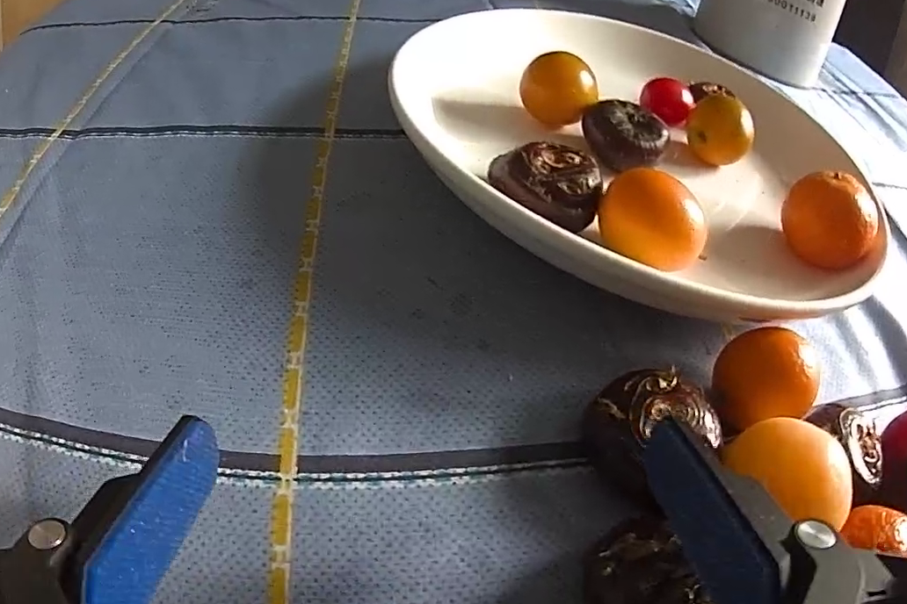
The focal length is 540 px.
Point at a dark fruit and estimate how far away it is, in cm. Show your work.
Position in the image: (553, 180)
Opposite edges: (504, 152), (598, 204)
Size in pixels = √((598 − 504)² + (204 − 152)²) = 107 px
Real size ≈ 3.9 cm
Depth = focal length × real size / size in pixels = 540 × 3.9 / 107 = 19.7 cm
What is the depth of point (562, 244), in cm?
15.4
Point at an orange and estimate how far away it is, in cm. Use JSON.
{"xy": [826, 212], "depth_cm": 18.1}
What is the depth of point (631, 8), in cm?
46.9
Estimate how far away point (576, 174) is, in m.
0.188
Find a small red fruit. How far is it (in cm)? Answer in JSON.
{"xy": [665, 97], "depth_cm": 25.8}
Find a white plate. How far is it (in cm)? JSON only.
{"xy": [455, 74], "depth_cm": 26.8}
